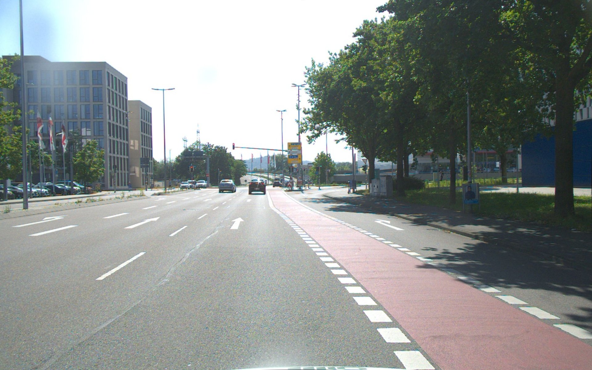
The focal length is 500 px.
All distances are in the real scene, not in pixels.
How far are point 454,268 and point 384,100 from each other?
20223 mm

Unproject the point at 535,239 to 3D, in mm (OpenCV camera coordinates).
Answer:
(5908, 1376, 12521)

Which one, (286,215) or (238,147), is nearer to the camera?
(286,215)

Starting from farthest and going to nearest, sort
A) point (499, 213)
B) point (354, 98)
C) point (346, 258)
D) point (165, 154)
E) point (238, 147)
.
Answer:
point (238, 147) > point (165, 154) > point (354, 98) > point (499, 213) > point (346, 258)

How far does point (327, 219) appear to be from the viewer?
19.8 m

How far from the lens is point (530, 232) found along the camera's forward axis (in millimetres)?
14090

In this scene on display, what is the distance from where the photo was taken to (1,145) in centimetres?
3763

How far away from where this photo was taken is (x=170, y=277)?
7821 mm

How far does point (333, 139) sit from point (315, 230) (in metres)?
33.2

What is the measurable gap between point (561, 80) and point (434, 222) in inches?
234

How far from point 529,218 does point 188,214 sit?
13.7 metres

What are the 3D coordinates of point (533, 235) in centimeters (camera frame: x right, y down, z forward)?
(619, 137, 1326)

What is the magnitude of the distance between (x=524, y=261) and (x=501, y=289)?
302 centimetres

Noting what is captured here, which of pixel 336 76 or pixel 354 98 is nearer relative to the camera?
pixel 354 98

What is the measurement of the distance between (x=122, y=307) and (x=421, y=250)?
23.6 feet

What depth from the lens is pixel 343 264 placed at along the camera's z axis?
9.40 meters

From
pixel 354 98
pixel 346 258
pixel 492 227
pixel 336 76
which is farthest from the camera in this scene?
pixel 336 76

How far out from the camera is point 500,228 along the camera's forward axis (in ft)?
49.3

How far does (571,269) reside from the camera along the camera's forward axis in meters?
8.94

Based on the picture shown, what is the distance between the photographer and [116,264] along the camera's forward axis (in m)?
8.97

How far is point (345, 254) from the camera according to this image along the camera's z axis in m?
10.5

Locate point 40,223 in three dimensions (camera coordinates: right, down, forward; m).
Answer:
(-8.74, 1.33, 16.71)
